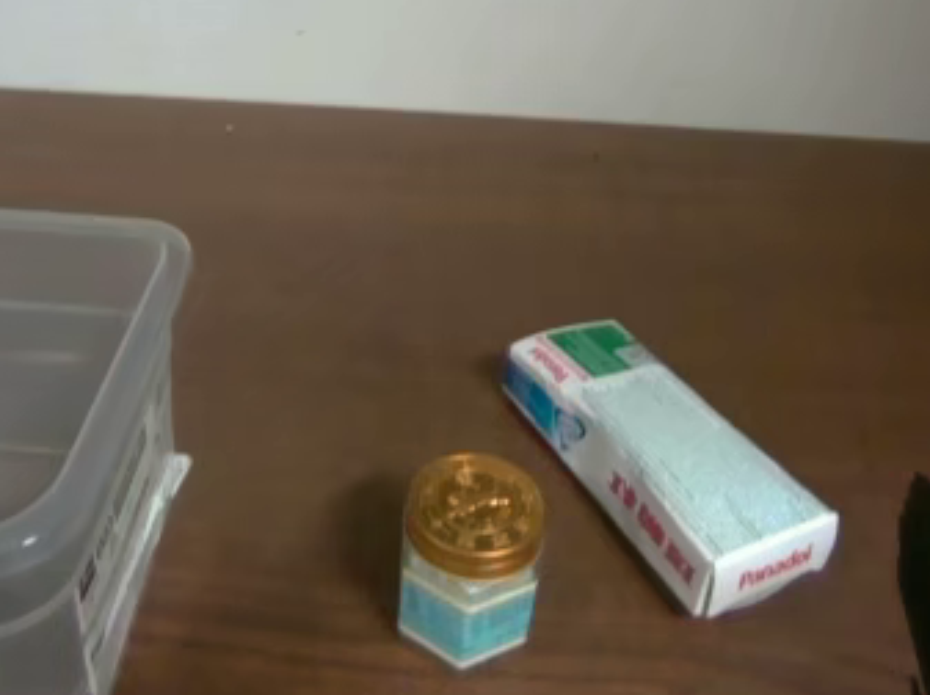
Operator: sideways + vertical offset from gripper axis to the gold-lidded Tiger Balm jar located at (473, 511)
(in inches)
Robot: right by 0.8 inches / down by 4.3 inches
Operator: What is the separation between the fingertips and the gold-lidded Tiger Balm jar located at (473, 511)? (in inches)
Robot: 6.5 inches
